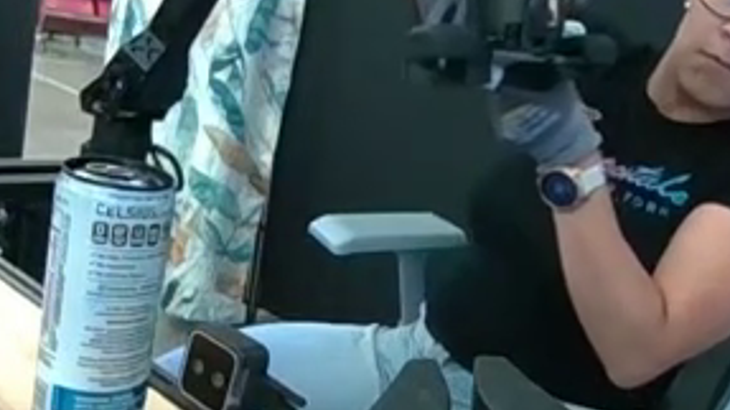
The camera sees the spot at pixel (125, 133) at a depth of 42.9 cm.
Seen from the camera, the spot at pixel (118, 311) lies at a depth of 40.9 cm.
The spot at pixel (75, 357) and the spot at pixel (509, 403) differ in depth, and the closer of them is the spot at pixel (509, 403).
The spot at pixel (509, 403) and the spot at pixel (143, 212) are 34.1 cm apart.
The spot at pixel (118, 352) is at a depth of 41.5 cm.
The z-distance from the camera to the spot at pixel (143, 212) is 40.5 cm.
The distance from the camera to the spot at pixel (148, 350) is 43.2 cm.
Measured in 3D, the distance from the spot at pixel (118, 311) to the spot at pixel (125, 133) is 9.2 cm.
